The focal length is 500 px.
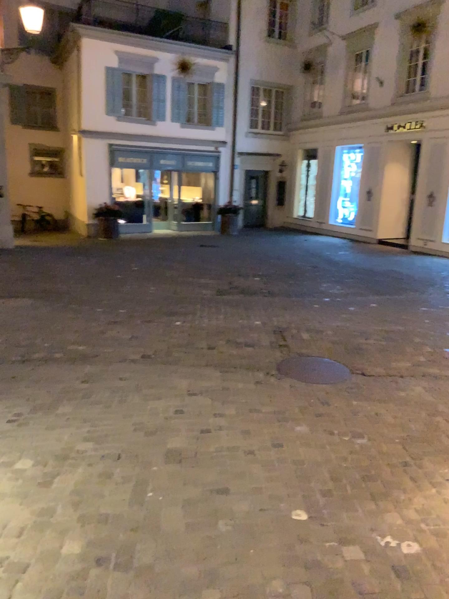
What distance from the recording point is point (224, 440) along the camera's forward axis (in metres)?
3.48

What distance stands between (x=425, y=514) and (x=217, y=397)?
192 centimetres

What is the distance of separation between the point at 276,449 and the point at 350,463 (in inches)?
19.5

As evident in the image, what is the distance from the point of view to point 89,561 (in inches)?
89.7

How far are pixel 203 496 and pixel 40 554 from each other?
0.90 metres

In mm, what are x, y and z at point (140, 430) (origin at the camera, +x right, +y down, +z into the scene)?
(-598, 988, 3568)

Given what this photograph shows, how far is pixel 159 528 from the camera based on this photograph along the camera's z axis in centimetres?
252

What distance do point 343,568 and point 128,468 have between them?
1.40 meters

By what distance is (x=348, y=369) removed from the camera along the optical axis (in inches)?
195

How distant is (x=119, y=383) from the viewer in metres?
4.42

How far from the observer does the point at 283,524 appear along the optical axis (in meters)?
2.59

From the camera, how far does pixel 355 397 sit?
14.0 feet

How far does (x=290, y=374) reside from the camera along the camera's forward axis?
15.8ft

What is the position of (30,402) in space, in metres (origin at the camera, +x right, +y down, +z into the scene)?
(-1.54, 0.88, 3.97)

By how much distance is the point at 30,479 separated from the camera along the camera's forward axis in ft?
9.56

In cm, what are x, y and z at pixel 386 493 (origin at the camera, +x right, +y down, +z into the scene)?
(94, 117, 289)
